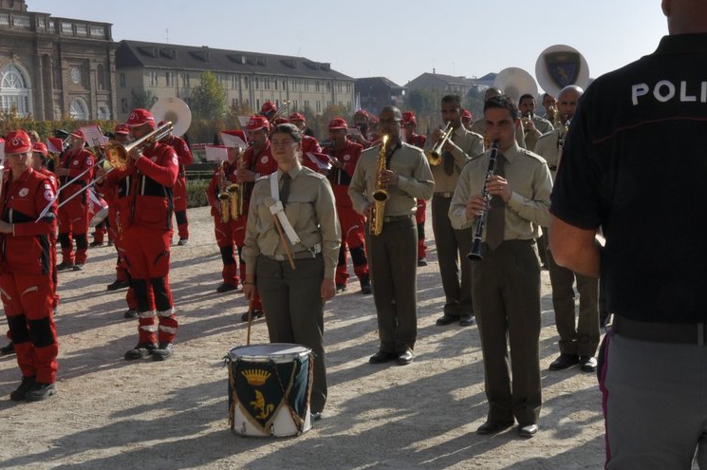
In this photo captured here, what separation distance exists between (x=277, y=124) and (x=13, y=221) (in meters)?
2.58

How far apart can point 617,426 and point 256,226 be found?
5302mm

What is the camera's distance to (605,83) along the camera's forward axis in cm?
304

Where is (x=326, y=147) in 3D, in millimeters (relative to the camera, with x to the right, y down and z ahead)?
(-415, -1353, 17227)

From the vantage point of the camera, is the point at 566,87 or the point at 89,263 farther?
the point at 89,263

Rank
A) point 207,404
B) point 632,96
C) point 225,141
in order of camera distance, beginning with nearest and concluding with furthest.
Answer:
1. point 632,96
2. point 207,404
3. point 225,141

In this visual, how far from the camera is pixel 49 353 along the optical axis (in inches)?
368

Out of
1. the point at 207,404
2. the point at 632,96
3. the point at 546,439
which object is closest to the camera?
the point at 632,96

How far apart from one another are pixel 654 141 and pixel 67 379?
8038mm

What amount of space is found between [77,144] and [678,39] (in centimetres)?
1563

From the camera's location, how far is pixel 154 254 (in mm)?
10641

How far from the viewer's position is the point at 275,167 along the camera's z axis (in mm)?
12004

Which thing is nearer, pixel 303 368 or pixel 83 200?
pixel 303 368

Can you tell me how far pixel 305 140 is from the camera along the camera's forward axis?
13573mm

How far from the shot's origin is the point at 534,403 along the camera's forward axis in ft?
24.9

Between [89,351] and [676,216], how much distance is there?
920 cm

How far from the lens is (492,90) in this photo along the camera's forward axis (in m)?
9.07

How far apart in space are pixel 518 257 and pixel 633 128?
14.9ft

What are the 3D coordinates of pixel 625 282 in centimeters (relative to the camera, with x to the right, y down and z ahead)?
(75, 13, 307)

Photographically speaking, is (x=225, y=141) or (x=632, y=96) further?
(x=225, y=141)

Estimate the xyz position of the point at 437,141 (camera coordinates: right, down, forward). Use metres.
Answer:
(0.95, -1.06, 12.60)

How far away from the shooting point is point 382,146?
10522mm

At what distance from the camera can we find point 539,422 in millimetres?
7881
